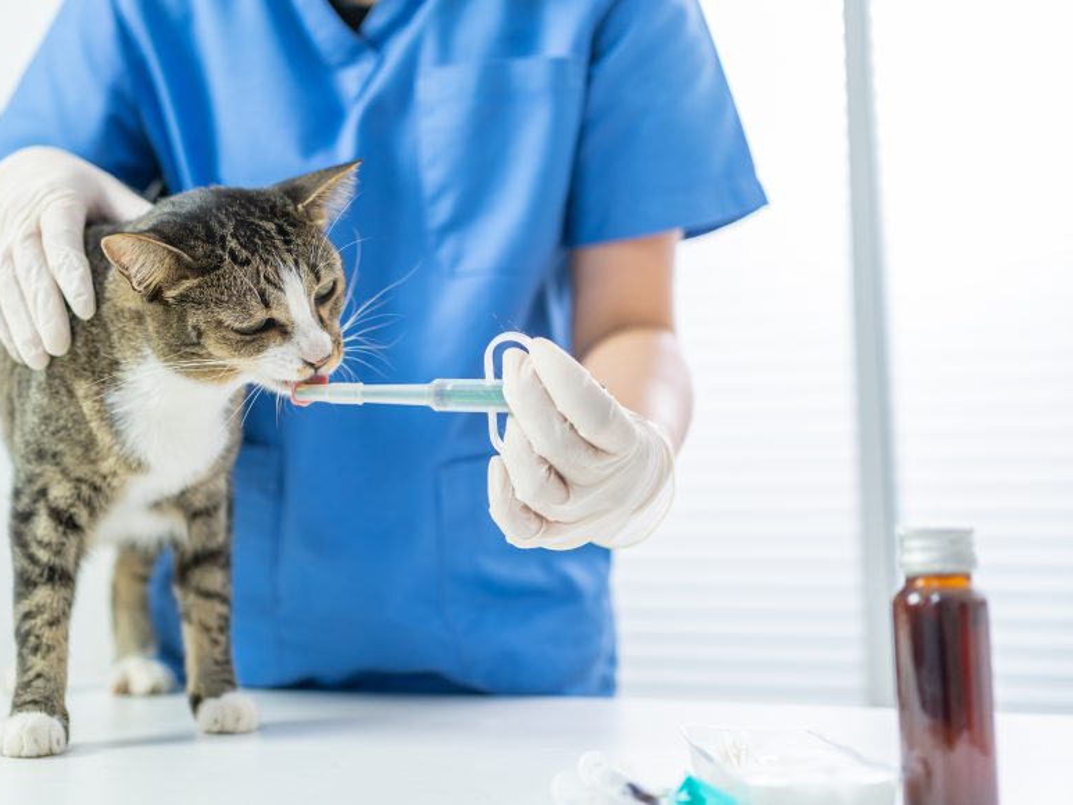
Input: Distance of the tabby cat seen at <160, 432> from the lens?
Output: 88.0 centimeters
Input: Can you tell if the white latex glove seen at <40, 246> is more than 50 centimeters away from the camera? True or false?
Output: true
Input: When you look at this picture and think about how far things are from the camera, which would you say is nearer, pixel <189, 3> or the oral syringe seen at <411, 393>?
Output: the oral syringe seen at <411, 393>
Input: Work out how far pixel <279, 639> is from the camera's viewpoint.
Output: 100.2 centimeters
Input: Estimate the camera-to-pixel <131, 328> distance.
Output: 85.9 centimeters
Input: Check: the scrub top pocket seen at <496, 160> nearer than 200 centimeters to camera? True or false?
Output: true
